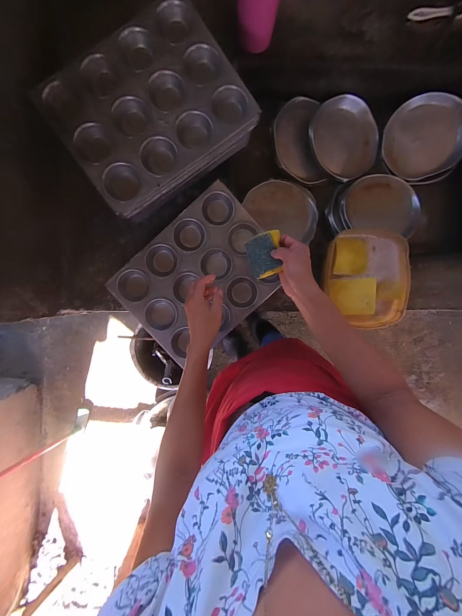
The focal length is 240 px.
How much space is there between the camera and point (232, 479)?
223 mm

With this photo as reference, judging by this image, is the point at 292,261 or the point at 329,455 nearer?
the point at 329,455

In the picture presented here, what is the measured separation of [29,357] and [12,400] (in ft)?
0.92

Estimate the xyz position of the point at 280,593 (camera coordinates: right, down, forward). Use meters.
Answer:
(0.033, 0.183, 0.155)

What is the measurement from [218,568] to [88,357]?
1.45 meters

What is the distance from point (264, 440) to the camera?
9.36 inches

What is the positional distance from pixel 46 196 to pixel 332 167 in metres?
0.68

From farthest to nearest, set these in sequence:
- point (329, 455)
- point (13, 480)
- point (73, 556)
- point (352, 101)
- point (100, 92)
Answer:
1. point (73, 556)
2. point (13, 480)
3. point (352, 101)
4. point (100, 92)
5. point (329, 455)

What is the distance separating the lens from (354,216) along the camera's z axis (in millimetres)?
616

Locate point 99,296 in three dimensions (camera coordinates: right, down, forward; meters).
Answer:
(-0.294, -0.027, 0.552)

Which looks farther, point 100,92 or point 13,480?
point 13,480

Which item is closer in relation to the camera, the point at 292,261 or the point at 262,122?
the point at 292,261

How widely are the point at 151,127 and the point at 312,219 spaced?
0.42m

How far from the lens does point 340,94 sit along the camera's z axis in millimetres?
580

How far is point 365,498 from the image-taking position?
0.17m

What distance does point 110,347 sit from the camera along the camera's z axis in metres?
1.41

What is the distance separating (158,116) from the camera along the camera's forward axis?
45.1 cm

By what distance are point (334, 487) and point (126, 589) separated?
0.738 feet

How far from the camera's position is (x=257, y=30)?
470 mm

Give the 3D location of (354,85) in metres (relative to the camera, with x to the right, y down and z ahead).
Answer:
(0.313, -0.560, 0.574)

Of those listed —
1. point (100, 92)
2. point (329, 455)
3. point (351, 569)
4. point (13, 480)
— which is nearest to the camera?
point (351, 569)

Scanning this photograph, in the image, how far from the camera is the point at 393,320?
1.618ft

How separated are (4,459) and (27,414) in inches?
7.85
